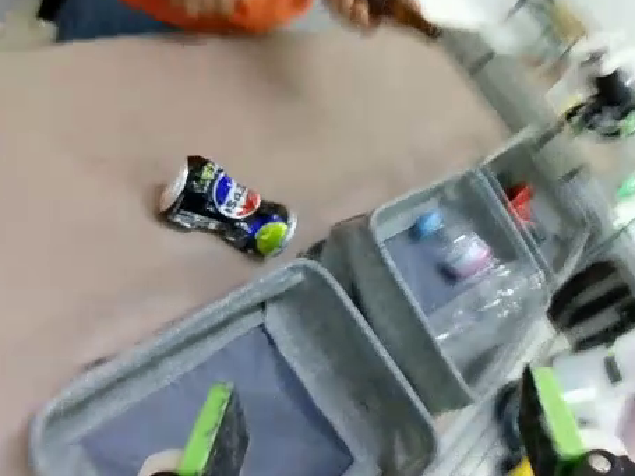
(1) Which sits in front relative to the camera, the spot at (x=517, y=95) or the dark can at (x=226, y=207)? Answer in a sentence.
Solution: In this photo, of the spot at (x=517, y=95) and the dark can at (x=226, y=207), the one closer to the camera is the dark can at (x=226, y=207).
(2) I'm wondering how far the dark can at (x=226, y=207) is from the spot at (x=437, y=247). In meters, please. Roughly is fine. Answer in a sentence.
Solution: The distance from the spot at (x=437, y=247) to the dark can at (x=226, y=207) is 0.34m.
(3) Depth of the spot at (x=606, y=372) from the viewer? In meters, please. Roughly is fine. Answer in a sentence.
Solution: The spot at (x=606, y=372) has a depth from the camera of 0.84m.
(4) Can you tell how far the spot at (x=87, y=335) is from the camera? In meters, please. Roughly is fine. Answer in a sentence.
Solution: The estimated depth of the spot at (x=87, y=335) from the camera is 0.38m.
